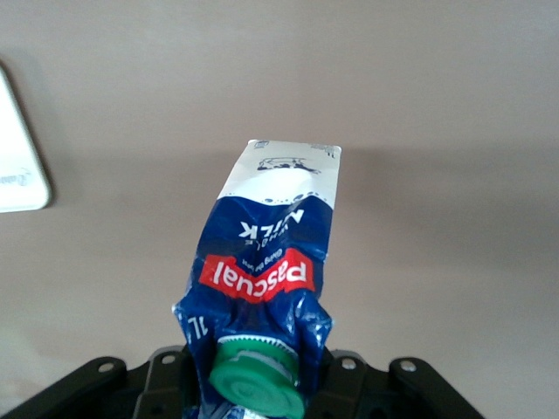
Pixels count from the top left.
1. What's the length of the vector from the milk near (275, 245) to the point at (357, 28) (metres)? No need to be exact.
Roughly 0.32 metres.
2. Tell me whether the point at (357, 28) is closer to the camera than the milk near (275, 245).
no
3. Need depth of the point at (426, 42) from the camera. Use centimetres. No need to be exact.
The depth is 36 centimetres.
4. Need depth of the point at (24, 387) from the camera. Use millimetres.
The depth is 705 millimetres.
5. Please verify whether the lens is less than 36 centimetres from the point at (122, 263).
no
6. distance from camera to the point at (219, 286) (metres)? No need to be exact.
Maybe 0.13 metres.
